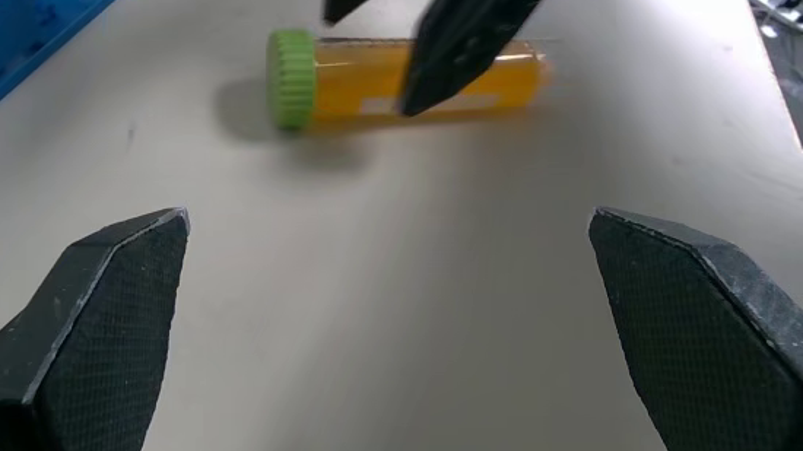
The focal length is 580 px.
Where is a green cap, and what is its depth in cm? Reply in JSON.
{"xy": [292, 73], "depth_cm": 19.0}
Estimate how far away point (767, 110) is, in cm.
25.5
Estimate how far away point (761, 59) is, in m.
0.29
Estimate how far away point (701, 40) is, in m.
0.29
